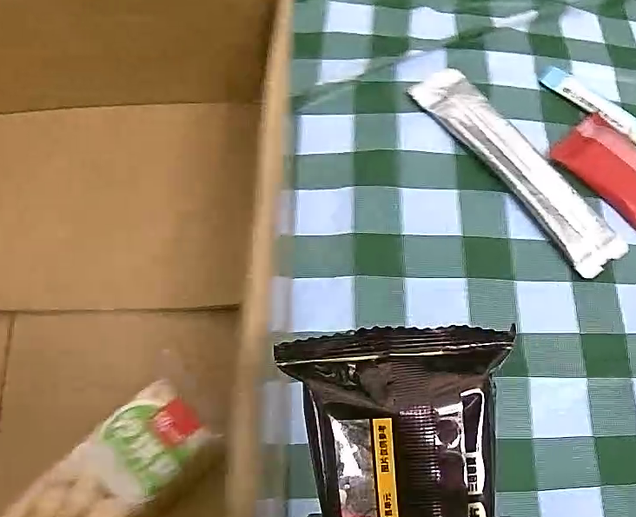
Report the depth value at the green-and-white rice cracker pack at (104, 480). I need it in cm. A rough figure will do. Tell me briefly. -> Maybe 24 cm.
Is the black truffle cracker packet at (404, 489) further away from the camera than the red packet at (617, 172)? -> No
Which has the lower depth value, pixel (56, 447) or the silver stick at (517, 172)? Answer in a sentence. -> The closer one is pixel (56, 447).
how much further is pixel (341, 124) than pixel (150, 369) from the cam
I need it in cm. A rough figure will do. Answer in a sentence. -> My estimate is 10 cm.
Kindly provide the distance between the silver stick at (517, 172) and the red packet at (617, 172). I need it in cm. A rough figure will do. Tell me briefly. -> approx 7 cm
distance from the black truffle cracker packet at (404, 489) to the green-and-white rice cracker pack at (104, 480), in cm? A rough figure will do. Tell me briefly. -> roughly 16 cm
